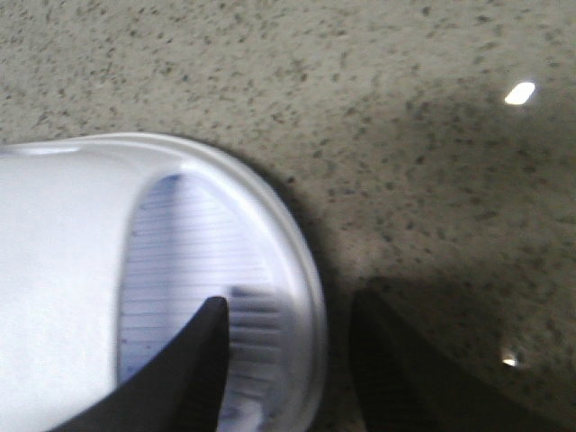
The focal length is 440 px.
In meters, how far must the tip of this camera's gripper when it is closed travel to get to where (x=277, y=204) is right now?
0.035

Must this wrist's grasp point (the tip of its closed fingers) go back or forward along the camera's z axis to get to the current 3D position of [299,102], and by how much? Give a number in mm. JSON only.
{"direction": "forward", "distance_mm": 27}

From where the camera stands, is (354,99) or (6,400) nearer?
(6,400)

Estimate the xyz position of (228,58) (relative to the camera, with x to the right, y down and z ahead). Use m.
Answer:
(-0.022, -0.052, 0.154)

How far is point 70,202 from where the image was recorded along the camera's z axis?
116mm

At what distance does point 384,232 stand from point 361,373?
0.134 ft

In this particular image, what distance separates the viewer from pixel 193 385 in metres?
0.078

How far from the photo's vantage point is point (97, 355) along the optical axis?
0.106 m

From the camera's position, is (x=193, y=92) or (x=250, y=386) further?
(x=193, y=92)

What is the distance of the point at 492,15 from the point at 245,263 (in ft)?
0.334

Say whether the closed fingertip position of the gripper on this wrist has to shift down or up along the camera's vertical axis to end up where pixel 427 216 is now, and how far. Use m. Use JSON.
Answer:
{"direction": "up", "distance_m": 0.029}

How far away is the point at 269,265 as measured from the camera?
123 mm

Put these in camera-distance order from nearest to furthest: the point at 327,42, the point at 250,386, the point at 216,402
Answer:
the point at 216,402 → the point at 250,386 → the point at 327,42

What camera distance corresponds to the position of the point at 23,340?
10.8 centimetres

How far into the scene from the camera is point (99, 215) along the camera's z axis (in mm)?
115

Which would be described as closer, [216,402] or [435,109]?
[216,402]

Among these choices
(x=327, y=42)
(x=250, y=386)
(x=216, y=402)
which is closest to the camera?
(x=216, y=402)

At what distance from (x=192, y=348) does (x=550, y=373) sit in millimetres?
89

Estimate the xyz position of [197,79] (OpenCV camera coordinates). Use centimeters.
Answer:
(-3.3, -4.5, 15.7)

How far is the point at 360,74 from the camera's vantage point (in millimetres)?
139

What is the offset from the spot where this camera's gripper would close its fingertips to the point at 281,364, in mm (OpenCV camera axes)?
(-3, 11, 1)

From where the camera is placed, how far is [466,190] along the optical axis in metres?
0.124

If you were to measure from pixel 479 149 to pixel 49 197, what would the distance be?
11.7 centimetres

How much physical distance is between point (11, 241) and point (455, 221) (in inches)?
4.63

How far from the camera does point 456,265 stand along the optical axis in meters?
0.122

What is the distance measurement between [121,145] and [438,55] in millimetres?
101

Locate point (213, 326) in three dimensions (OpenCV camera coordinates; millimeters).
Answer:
(-17, 26, 95)
